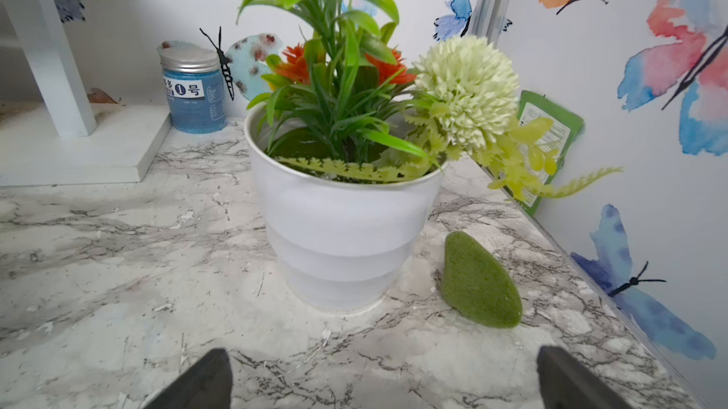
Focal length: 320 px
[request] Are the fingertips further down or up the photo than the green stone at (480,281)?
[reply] In the photo, the fingertips appear further down.
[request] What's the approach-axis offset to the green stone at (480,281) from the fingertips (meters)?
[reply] Moving straight along its axis, the tool tip reaches the level of the green stone at (480,281) after 0.120 meters.
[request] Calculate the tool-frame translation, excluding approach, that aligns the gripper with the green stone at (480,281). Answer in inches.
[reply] The sideways and vertical offset from the gripper's axis to the green stone at (480,281) is 2.9 inches right and 3.0 inches down.
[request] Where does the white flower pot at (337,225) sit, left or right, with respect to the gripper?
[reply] To line up with the white flower pot at (337,225), the gripper must shift left.
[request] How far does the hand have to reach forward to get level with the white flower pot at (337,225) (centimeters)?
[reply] Depth-wise, along the approach, the white flower pot at (337,225) lies in front of the fingers by 7.8 centimeters.
